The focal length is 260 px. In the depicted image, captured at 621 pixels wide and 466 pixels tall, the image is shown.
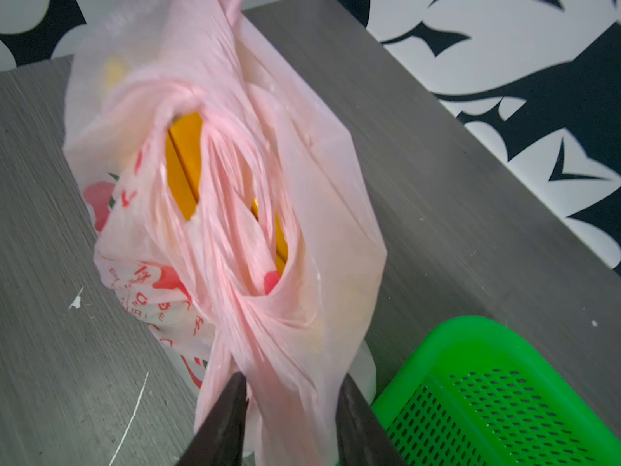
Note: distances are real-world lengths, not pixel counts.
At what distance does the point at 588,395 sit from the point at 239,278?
18.44 inches

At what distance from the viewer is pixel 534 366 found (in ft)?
0.730

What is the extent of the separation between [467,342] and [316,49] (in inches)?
19.42

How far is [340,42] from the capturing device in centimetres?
51.0

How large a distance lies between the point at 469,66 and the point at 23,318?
0.692 meters

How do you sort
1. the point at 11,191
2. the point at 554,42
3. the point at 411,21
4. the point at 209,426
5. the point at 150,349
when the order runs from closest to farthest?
the point at 209,426 < the point at 150,349 < the point at 11,191 < the point at 554,42 < the point at 411,21

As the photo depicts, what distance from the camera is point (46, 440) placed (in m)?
0.198

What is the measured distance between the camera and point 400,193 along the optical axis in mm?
393

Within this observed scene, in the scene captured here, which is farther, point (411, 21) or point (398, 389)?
point (411, 21)

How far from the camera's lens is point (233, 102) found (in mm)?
88

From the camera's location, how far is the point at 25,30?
0.352m

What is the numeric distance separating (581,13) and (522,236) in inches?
10.91

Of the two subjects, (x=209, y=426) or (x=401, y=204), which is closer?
(x=209, y=426)

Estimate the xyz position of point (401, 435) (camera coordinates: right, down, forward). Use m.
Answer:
(0.087, 0.185, 0.259)

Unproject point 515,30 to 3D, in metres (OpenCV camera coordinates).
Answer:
(0.305, -0.284, 0.417)

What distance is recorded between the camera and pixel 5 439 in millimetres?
192

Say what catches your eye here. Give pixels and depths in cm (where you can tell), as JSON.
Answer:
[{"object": "bananas", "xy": [184, 161]}, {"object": "twisted handles", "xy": [230, 282], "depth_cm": 8.5}]

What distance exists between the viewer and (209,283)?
8.9cm
